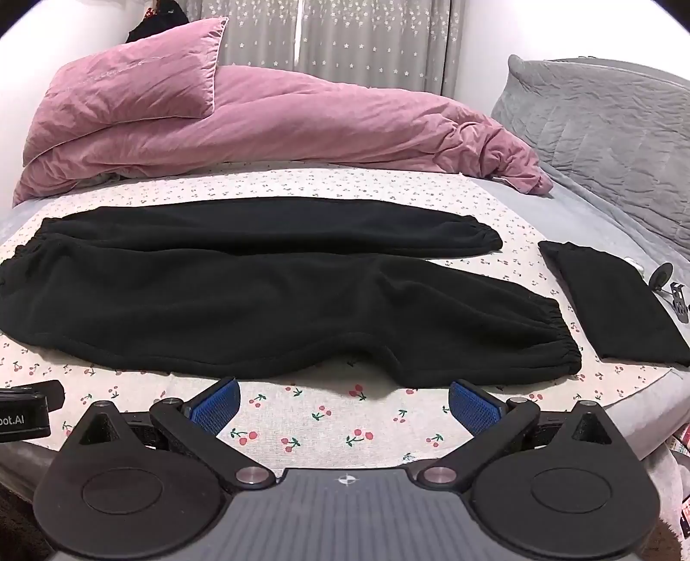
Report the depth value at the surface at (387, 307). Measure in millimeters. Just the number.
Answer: 291
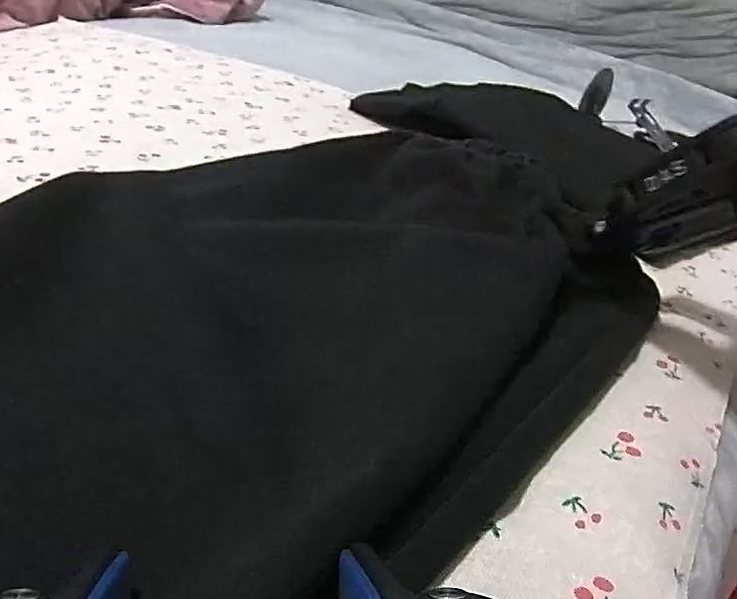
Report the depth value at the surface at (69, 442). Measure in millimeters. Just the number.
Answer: 172
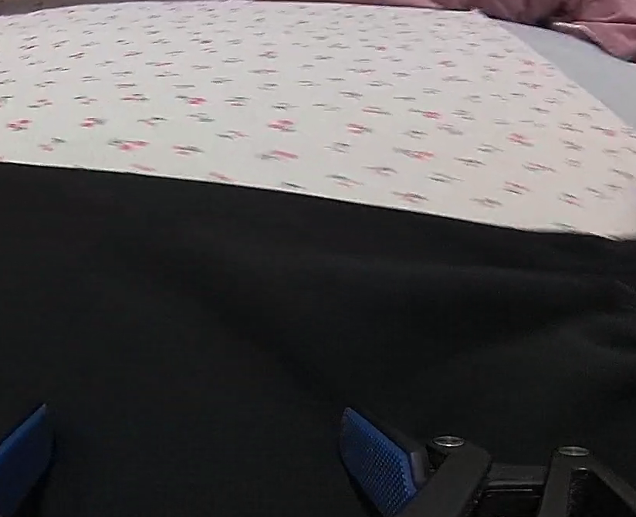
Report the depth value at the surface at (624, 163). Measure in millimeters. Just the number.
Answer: 373
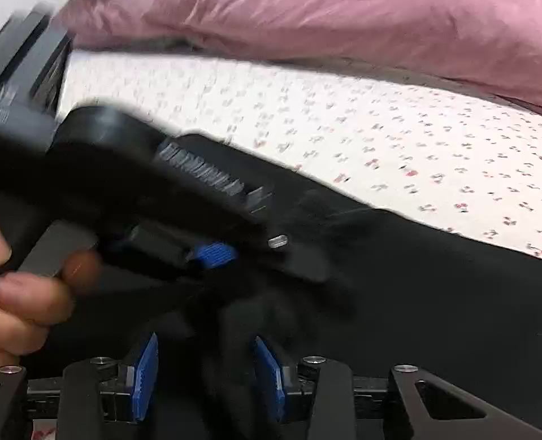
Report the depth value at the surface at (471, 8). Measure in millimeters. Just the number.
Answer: 575
